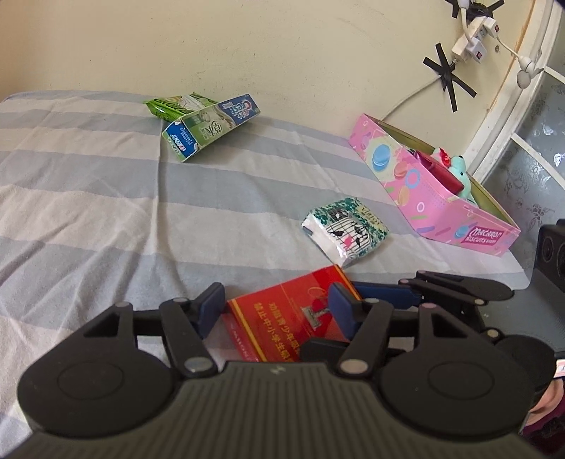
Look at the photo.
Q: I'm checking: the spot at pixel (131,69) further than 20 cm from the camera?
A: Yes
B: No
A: A: Yes
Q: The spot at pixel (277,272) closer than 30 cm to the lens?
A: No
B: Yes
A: B: Yes
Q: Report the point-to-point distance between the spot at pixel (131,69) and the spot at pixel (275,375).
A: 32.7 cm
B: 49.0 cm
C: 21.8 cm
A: B: 49.0 cm
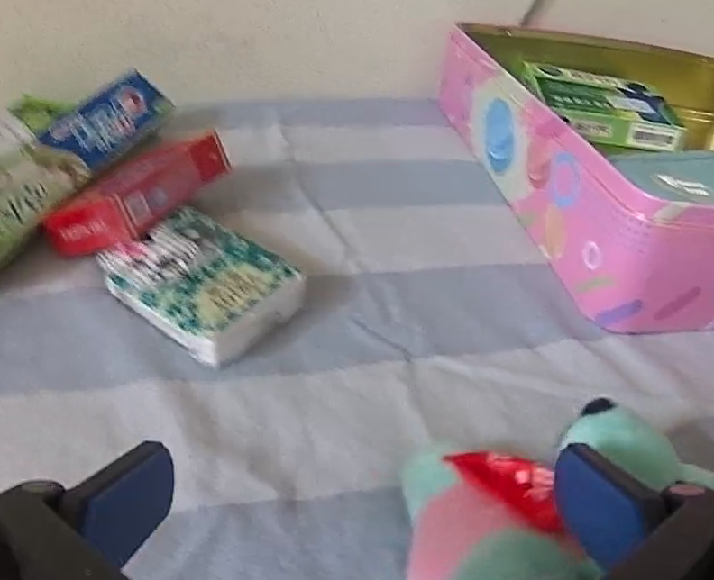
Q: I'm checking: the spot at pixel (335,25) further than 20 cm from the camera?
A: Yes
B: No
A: A: Yes
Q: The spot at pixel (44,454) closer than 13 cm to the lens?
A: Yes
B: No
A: B: No
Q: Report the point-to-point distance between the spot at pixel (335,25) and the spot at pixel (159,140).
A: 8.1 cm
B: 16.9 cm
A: B: 16.9 cm
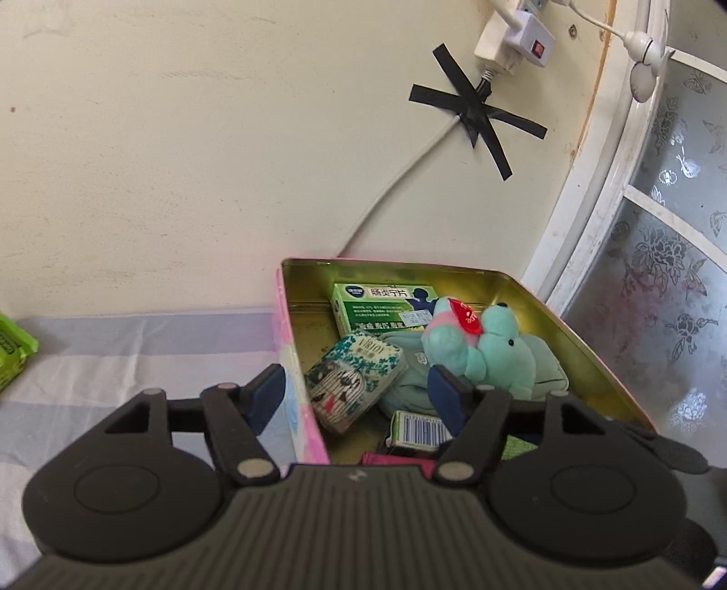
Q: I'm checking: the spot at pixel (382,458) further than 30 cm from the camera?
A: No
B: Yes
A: A: No
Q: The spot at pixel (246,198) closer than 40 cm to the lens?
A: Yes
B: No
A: A: Yes
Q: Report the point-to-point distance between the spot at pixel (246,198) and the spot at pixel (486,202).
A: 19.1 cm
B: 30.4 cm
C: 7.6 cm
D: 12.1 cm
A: B: 30.4 cm
